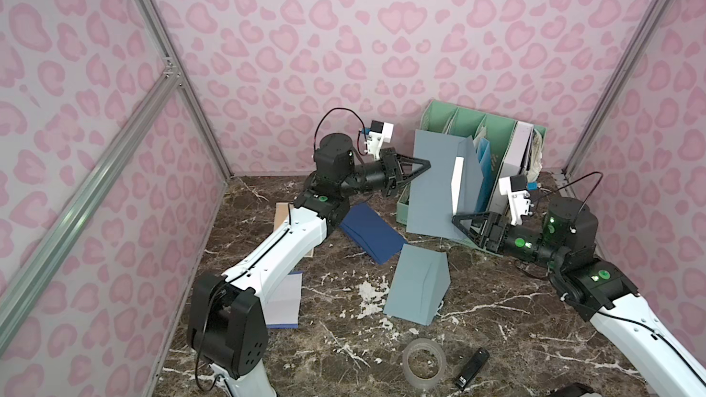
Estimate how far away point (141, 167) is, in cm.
85.6
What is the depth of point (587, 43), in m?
0.936
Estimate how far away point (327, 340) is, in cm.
87.3
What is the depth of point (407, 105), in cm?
108.2
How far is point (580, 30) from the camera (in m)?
0.912
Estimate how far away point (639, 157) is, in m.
0.956
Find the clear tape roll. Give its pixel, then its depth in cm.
(427, 343), 82.7 cm
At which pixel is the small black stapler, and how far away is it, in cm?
(471, 370), 79.6 cm
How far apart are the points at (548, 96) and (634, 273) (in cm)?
55.0
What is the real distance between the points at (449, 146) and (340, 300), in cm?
49.1
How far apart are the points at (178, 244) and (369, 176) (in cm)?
66.2
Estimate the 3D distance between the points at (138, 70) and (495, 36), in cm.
87.8
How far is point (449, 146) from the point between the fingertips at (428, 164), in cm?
6.2
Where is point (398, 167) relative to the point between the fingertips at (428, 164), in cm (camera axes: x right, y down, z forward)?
-6.3, 0.8, -3.3
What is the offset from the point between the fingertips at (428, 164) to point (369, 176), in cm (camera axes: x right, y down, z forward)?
-11.9, 2.7, -4.8
